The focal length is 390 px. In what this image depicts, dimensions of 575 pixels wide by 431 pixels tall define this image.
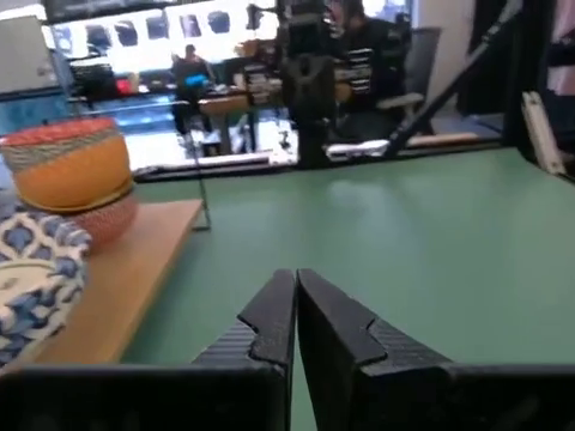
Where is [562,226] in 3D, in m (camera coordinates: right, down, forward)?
(0.329, 0.014, 0.490)

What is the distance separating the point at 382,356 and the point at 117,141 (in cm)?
39.9

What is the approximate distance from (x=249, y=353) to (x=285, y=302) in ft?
0.07

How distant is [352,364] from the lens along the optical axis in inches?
2.40

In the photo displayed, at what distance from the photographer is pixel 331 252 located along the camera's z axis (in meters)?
0.48

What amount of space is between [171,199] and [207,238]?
0.673 feet

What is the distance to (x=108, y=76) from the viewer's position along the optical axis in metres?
3.33

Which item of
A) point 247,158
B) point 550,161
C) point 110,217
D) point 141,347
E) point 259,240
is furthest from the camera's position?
point 247,158

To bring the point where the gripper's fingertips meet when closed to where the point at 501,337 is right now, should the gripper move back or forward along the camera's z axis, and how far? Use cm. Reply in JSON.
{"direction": "forward", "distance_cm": 21.4}

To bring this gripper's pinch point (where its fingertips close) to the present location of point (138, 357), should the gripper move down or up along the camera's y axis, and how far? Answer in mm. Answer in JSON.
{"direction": "down", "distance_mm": 103}

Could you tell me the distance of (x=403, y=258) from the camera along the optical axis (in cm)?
45.3

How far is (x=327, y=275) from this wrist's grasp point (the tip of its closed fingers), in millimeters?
325

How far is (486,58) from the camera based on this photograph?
2.342 ft

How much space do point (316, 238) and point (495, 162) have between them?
0.42 m

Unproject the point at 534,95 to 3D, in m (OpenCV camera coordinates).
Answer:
(0.436, -0.213, 0.719)

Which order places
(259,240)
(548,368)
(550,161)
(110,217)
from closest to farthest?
1. (548,368)
2. (110,217)
3. (259,240)
4. (550,161)

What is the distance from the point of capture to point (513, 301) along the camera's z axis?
366 mm

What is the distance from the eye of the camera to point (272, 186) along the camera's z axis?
725 millimetres

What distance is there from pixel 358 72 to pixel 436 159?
296 mm

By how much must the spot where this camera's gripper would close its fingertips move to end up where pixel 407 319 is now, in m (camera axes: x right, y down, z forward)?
(0.105, 0.072, 0.243)

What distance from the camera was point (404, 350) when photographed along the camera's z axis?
6.3 centimetres

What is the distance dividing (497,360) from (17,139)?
18.44 inches

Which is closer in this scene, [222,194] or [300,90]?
[300,90]

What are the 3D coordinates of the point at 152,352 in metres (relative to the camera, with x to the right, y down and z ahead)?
(-0.118, 0.120, 0.328)

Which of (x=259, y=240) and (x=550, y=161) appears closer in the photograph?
(x=259, y=240)

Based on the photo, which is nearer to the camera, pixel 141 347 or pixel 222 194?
pixel 141 347

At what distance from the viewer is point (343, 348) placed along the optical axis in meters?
0.07
